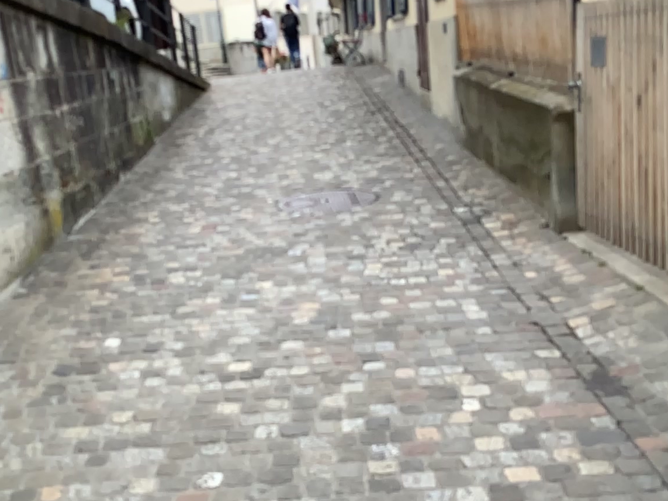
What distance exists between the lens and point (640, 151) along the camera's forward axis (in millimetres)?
4165

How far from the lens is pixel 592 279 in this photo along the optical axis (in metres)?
4.35

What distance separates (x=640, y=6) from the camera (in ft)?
13.0

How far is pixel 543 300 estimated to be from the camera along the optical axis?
4.14m

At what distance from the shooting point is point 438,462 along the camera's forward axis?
9.20 ft

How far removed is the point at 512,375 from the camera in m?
3.40

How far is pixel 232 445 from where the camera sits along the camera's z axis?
2.99 metres

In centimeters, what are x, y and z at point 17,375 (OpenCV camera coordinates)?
(-131, 52, 371)

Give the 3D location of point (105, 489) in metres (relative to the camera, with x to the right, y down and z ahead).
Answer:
(-0.71, 0.74, 2.77)

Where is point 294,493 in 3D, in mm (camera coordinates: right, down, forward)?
(-119, 721, 2678)

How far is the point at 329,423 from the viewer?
3.10 m

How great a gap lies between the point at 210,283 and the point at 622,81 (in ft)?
7.29

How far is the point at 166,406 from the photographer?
130 inches
